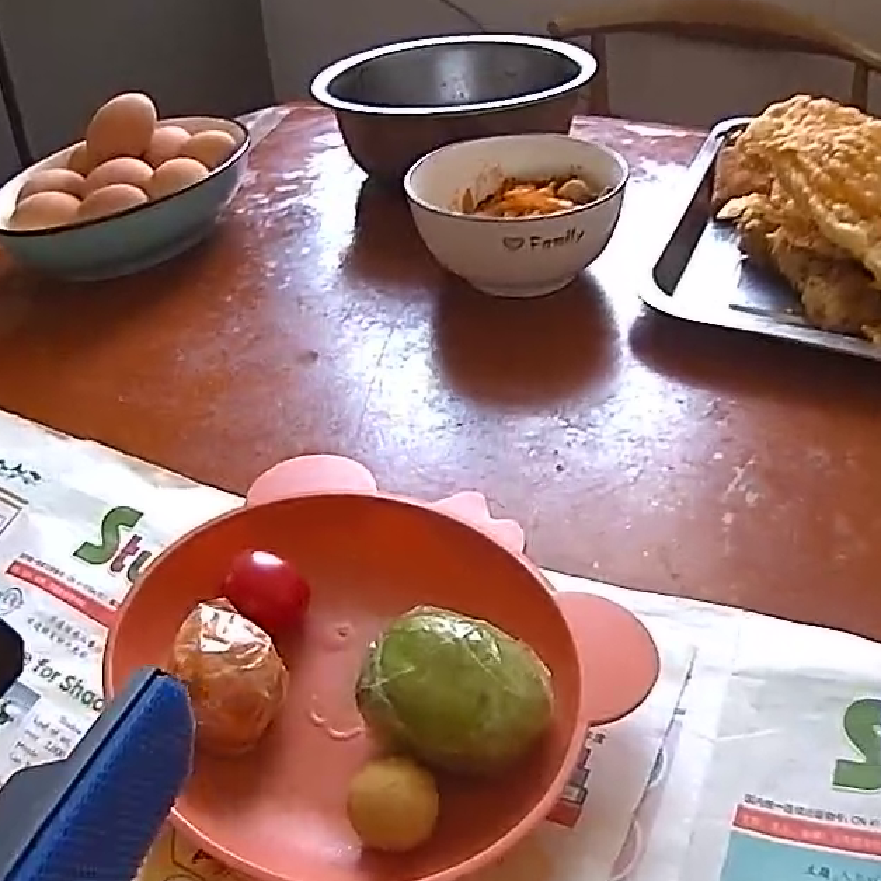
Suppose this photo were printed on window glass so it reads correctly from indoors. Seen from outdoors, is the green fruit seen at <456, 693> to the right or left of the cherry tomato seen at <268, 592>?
left
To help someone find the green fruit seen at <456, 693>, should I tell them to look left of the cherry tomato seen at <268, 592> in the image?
no
